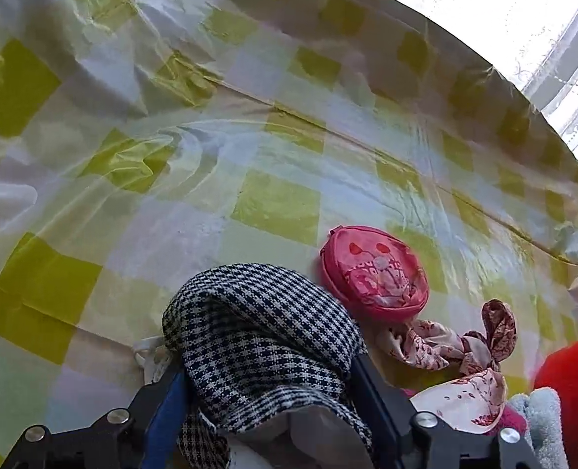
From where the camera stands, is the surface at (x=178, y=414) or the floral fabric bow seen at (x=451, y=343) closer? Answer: The surface at (x=178, y=414).
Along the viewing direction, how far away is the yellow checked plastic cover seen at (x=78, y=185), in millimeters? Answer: 157 mm.
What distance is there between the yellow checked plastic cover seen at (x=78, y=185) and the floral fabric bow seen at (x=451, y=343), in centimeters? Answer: 25.0 cm.
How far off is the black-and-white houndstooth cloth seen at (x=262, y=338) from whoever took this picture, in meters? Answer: 0.091 m.
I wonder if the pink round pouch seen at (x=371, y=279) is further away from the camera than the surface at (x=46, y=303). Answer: Yes.
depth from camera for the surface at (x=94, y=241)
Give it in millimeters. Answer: 141 mm.
